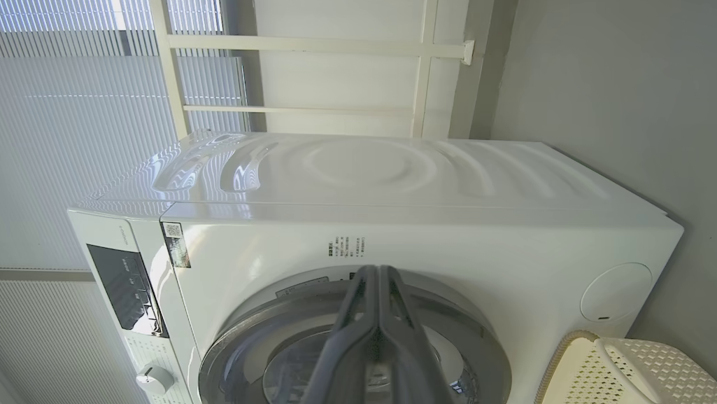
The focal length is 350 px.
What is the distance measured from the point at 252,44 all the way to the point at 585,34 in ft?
2.658

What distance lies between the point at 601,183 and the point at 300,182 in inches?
18.14

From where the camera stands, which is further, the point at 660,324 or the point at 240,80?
the point at 240,80

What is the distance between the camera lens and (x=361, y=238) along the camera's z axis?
0.404 m

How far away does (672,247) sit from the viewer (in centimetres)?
41.0

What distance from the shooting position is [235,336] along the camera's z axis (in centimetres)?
41.4

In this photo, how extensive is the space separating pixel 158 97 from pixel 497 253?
1.141 m

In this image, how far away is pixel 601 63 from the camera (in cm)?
58.6

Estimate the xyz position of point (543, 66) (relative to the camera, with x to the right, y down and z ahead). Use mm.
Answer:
(412, -300, 761)

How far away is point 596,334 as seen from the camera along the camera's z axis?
1.554 ft

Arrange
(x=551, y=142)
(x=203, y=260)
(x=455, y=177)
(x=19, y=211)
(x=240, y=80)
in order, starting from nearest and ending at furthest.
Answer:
(x=203, y=260) < (x=455, y=177) < (x=551, y=142) < (x=240, y=80) < (x=19, y=211)

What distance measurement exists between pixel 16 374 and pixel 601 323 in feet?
8.331

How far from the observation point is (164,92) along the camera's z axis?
1.105m

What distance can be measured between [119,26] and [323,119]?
2.145ft

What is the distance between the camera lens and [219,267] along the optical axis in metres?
0.424

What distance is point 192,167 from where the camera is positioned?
0.539 metres

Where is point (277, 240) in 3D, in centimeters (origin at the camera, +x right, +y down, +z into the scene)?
(-9.6, 4.6, 40.8)

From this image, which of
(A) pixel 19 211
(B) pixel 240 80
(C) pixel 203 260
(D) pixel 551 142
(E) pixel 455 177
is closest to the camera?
(C) pixel 203 260

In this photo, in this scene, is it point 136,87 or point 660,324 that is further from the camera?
point 136,87

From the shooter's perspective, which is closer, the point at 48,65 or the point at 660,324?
the point at 660,324

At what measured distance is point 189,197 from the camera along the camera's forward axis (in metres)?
0.447

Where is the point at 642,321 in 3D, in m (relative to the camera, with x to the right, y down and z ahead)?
(0.416, 0.174, 0.474)

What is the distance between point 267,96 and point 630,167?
0.954 metres
